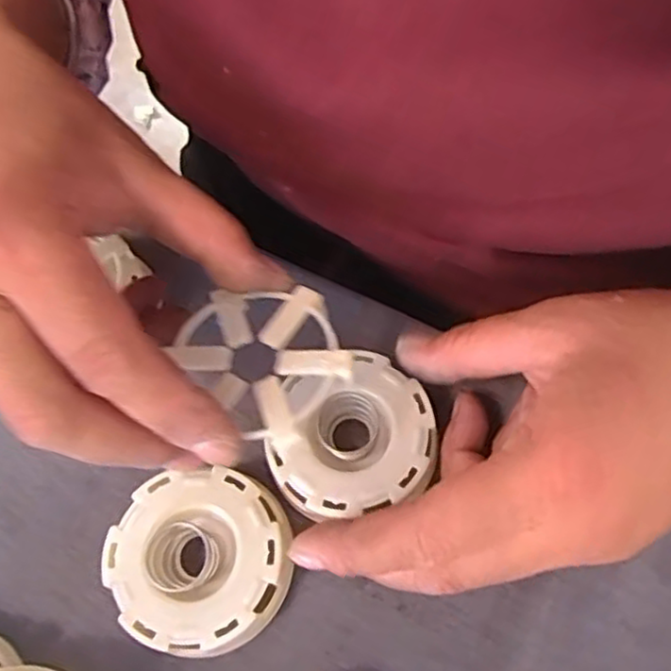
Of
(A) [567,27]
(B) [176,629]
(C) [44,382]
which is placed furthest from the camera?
(B) [176,629]

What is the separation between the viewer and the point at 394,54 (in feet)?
0.62

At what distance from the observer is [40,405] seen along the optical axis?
18.9cm

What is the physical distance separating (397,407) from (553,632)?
0.10m

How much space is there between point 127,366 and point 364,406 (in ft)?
0.35

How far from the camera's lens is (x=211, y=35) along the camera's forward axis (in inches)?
8.93

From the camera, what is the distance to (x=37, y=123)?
0.647 feet

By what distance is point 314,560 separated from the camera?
0.737 ft

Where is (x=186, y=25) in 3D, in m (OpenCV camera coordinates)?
(-0.050, -0.104, 0.234)

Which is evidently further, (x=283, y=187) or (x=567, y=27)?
(x=283, y=187)

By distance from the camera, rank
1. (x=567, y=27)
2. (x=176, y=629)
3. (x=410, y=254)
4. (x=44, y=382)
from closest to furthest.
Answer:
(x=567, y=27)
(x=44, y=382)
(x=176, y=629)
(x=410, y=254)

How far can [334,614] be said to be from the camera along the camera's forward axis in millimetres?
258

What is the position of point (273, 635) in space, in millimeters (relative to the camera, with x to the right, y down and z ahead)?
(-23, 110, 255)

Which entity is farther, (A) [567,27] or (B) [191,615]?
(B) [191,615]

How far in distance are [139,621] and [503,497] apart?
13.5 cm

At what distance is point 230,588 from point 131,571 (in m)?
0.04

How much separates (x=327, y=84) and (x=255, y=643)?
7.67 inches

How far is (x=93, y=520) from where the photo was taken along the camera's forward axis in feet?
0.91

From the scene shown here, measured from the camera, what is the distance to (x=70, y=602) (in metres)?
0.27

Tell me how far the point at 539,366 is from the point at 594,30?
10.3 cm

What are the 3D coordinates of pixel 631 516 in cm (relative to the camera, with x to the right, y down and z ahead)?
(8.6, 5.3, 19.9)

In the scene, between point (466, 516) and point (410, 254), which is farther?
point (410, 254)

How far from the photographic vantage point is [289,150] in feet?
0.85
